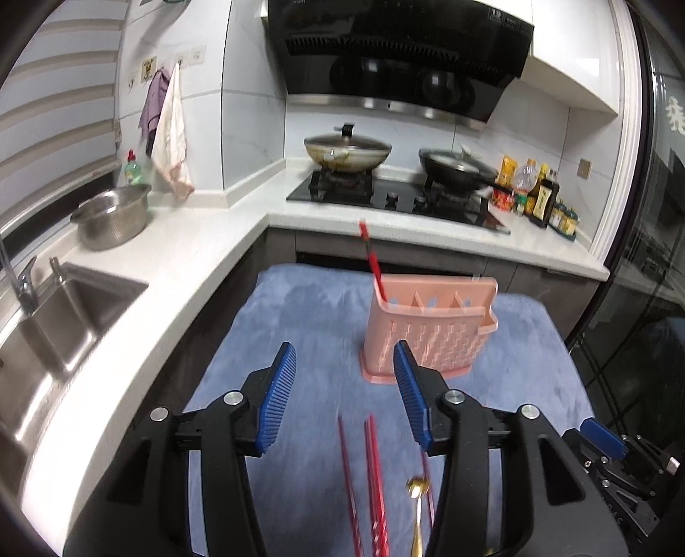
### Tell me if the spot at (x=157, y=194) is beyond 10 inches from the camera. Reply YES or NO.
YES

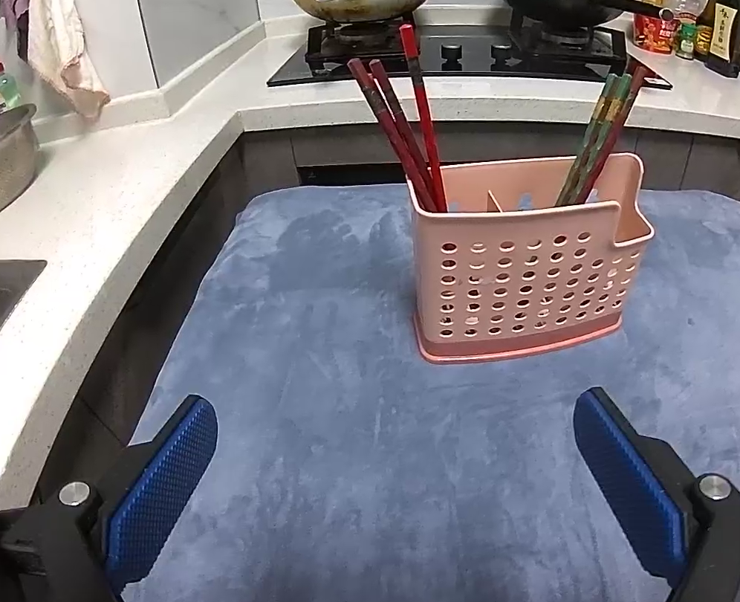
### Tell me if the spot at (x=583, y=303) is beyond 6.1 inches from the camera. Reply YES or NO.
YES

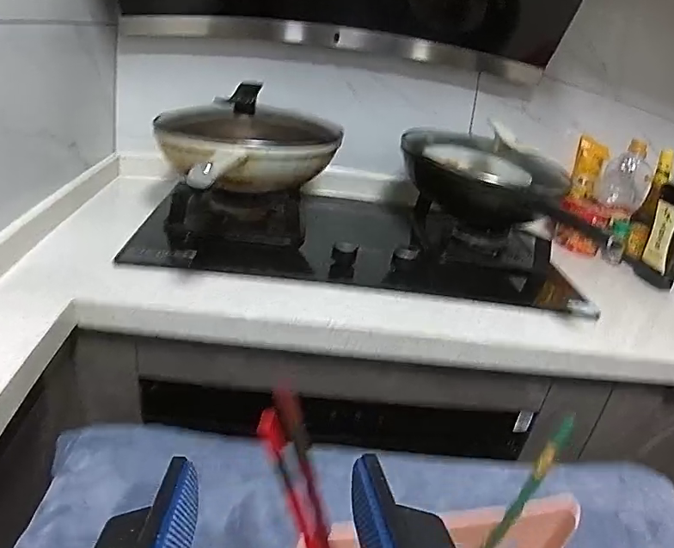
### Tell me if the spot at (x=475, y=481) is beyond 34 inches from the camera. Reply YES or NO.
NO

